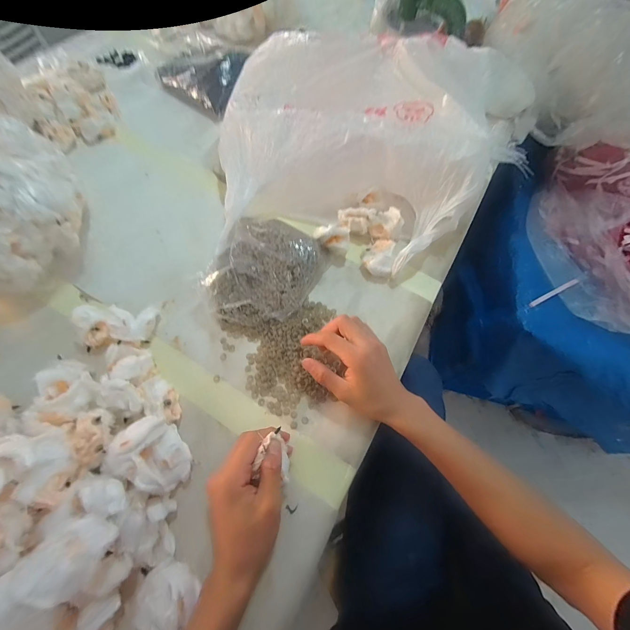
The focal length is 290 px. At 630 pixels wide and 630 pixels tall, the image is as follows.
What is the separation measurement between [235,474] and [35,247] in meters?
0.413

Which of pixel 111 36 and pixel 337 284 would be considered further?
pixel 111 36

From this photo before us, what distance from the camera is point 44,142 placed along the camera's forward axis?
0.448m

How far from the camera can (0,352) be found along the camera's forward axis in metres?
0.401

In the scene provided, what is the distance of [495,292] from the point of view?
0.737 m

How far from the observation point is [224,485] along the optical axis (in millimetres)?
274

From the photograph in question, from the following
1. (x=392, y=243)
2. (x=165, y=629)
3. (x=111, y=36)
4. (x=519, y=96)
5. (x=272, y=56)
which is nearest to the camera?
(x=165, y=629)

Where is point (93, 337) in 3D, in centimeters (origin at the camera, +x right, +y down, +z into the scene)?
(-30.3, 3.1, 39.0)

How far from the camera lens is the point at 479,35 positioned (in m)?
0.647

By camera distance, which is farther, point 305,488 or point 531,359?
point 531,359

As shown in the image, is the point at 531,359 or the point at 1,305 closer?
the point at 1,305

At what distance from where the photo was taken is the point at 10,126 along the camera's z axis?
0.413m

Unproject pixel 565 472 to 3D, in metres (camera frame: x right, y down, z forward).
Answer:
(0.858, 0.539, 0.978)

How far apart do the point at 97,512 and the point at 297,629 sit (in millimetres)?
843

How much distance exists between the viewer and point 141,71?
0.673m

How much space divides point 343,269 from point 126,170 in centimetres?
46.6

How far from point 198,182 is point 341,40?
0.361 m

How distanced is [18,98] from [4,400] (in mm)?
529

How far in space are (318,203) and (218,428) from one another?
0.408 m

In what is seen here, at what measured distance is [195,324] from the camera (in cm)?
42.4

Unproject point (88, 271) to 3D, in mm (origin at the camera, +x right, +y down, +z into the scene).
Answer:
(-363, -70, 457)

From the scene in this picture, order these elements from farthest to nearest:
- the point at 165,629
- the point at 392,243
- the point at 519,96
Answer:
the point at 519,96 > the point at 392,243 > the point at 165,629

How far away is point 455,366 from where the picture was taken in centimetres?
92.1
